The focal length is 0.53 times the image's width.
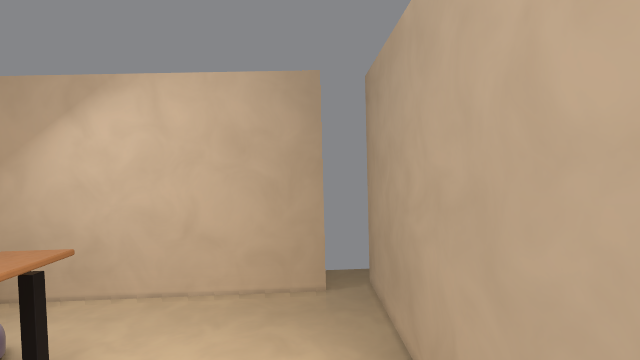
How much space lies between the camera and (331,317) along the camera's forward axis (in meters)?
2.46

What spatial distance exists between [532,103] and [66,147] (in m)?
3.34

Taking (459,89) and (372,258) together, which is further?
(372,258)

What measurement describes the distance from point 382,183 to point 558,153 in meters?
1.80

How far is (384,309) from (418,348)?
31.26 inches

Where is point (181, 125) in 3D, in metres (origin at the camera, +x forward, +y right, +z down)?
(2.916, -1.168, -0.460)

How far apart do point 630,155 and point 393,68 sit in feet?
5.53

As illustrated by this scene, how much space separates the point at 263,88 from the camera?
292.9 centimetres

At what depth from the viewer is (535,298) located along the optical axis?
84.2cm

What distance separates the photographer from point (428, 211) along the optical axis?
1.58 meters

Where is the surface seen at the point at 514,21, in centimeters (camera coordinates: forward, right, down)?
(89.4, 50.3, -41.0)

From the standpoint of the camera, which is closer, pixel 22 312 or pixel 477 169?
pixel 477 169

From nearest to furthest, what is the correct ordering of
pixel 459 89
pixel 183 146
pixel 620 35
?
1. pixel 620 35
2. pixel 459 89
3. pixel 183 146

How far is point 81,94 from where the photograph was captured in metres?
2.88

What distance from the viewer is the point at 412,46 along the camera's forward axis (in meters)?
1.75

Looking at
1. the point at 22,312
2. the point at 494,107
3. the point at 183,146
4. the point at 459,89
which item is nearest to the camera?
the point at 494,107

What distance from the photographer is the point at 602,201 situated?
641 millimetres

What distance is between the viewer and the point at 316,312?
8.394ft

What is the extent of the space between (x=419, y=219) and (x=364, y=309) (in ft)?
3.87

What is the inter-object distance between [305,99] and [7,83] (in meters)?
2.46

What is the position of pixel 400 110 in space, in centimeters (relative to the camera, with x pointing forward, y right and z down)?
(200.5, 46.7, -40.3)

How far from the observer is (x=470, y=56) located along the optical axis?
3.732 ft

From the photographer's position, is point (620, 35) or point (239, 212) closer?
point (620, 35)
